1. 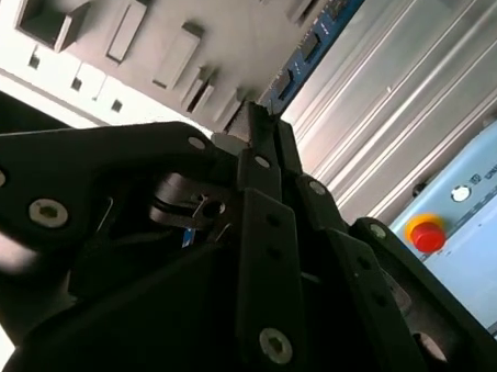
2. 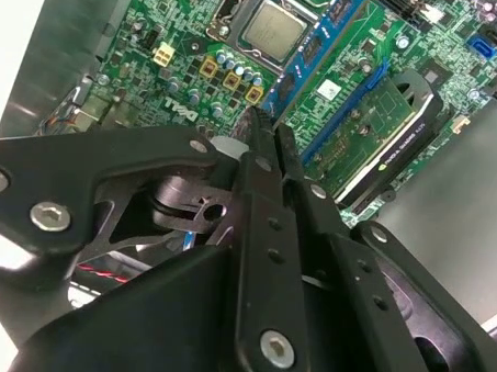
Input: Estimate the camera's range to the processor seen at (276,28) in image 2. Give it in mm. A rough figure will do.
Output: 275 mm
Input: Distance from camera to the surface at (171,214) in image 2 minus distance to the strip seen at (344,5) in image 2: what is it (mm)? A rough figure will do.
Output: -50 mm
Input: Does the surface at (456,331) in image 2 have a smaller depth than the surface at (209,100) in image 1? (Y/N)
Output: Y
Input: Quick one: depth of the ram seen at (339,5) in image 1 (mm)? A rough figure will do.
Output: 153 mm
